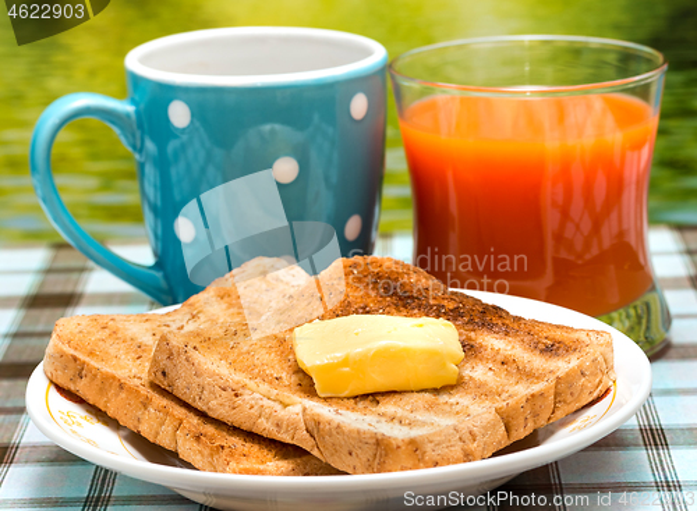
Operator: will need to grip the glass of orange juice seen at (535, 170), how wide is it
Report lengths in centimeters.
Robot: 10.0
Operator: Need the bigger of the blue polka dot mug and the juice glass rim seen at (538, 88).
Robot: blue polka dot mug
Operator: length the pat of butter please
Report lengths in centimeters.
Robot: 4.6
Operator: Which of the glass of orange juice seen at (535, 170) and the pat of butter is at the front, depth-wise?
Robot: pat of butter
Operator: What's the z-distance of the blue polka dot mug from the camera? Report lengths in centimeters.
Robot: 40.4
